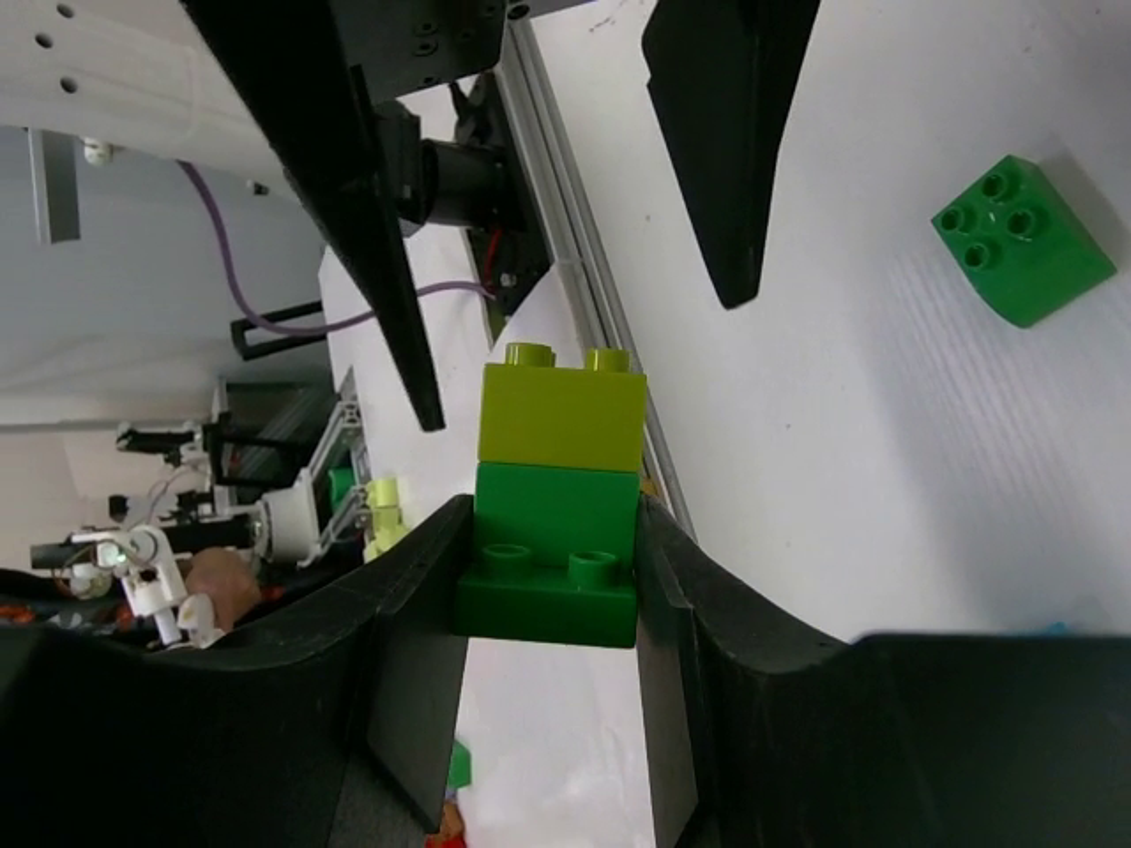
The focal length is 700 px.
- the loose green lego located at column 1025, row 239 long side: 5.1cm
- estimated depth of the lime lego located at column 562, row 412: 13.2cm
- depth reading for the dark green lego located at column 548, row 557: 13.0cm
